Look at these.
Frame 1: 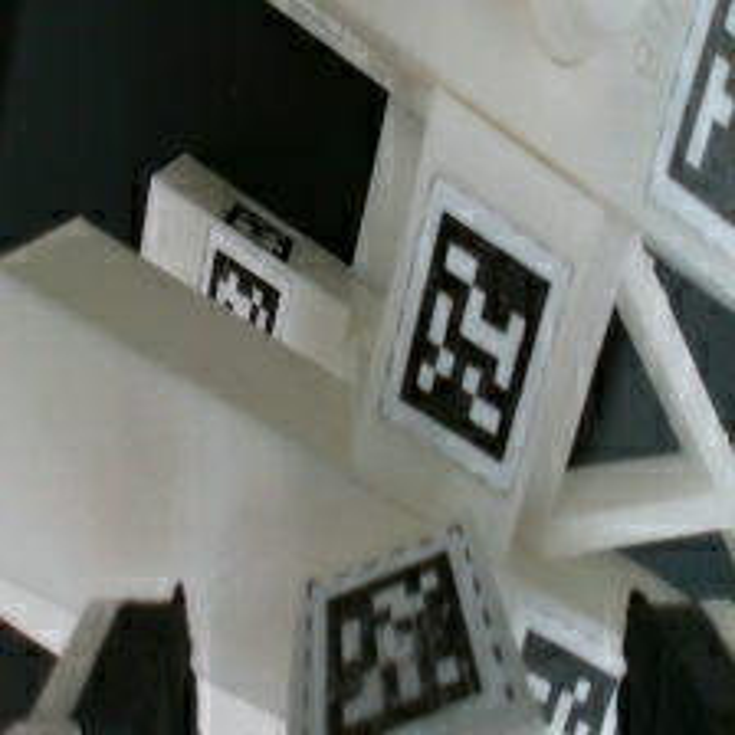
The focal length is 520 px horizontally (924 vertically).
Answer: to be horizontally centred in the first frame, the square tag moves left.
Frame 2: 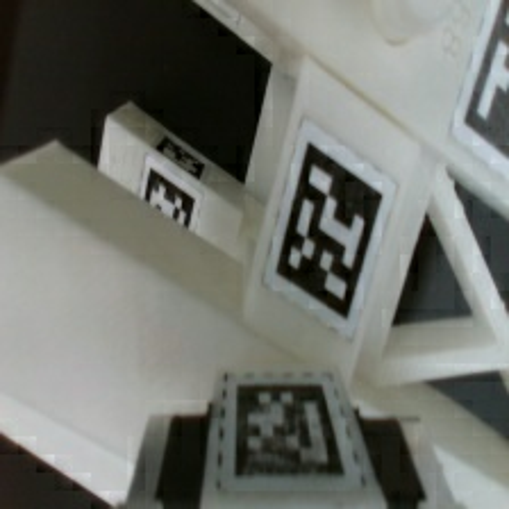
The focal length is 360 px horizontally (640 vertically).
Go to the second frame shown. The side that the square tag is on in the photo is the right.
